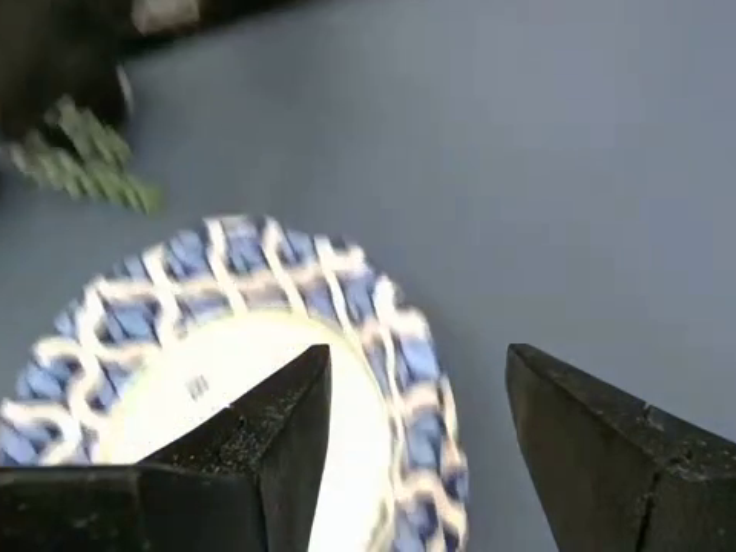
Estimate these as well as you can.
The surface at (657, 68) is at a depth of 290 mm.
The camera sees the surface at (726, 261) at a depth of 226 mm.
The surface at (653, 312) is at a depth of 223 mm.
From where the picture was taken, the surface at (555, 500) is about 83 mm away.
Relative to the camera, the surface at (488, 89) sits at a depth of 309 mm.
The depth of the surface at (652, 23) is 310 mm.
